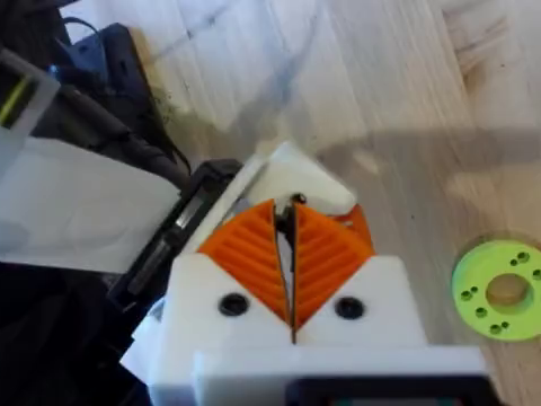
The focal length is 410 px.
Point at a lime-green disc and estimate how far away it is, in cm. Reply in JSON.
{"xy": [517, 321], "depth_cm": 35.7}
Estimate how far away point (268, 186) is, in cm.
22.8
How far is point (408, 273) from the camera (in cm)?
39.4
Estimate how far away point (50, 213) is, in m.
0.17
